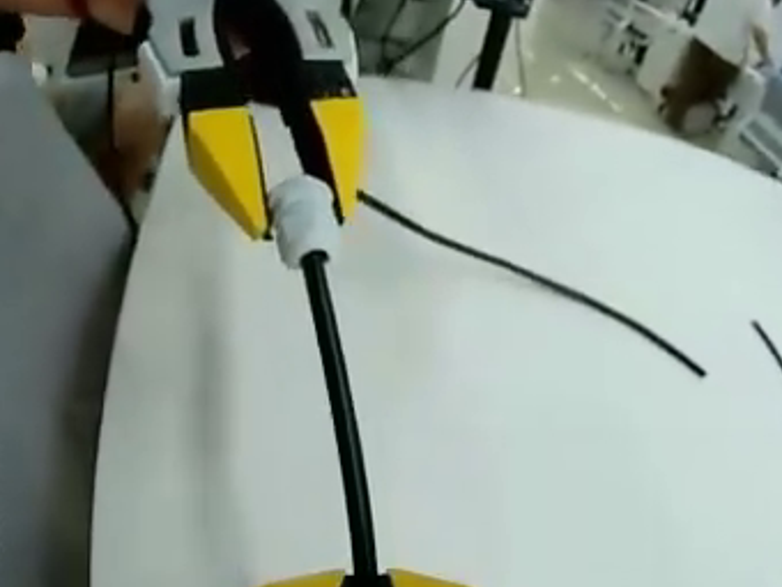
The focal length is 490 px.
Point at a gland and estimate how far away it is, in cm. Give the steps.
Pixel: (297, 219)
Edge pixels: (272, 228), (333, 214)
Size in the image = √((333 - 272)² + (228 - 214)²) = 63 px
Actual size ≈ 1.9 cm
Depth = focal length × actual size / size in the image = 490 × 1.9 / 63 = 14.8 cm
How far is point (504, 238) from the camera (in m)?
0.373
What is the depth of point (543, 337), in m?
0.314
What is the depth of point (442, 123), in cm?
48.3
